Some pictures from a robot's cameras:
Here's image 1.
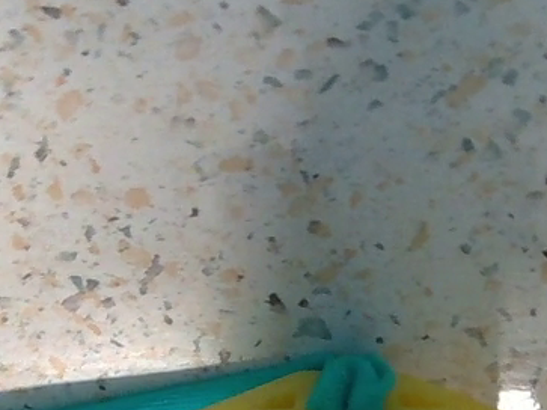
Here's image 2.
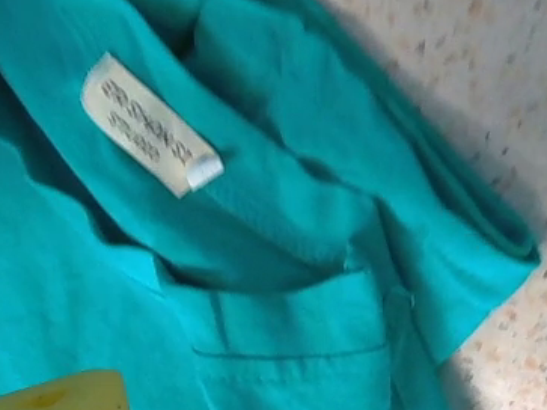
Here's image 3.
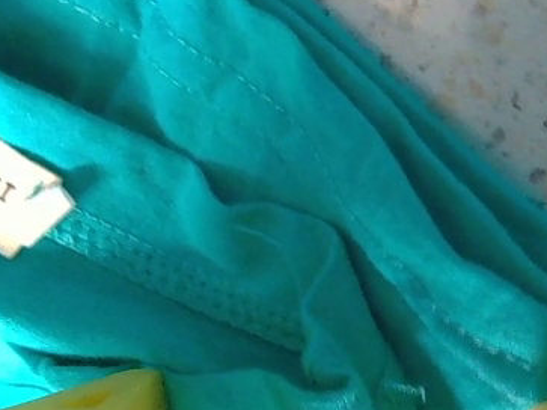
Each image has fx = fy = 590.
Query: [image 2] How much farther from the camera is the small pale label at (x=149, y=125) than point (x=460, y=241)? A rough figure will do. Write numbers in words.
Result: three centimetres
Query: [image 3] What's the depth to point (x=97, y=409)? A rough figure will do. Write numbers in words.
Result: eight centimetres
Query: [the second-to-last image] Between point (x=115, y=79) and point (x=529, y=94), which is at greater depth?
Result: point (x=115, y=79)
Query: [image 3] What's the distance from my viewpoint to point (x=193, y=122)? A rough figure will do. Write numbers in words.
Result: nine centimetres
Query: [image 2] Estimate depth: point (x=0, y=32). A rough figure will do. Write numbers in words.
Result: eighteen centimetres
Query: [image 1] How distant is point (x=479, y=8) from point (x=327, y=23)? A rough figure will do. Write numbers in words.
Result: two centimetres
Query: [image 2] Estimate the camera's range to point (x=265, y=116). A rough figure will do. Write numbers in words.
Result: seventeen centimetres
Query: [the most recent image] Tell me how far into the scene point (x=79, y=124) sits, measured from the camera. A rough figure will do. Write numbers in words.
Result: nine centimetres
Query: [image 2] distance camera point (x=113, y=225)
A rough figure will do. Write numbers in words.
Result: eighteen centimetres
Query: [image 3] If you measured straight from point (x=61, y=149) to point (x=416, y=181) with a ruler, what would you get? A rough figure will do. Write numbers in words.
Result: five centimetres
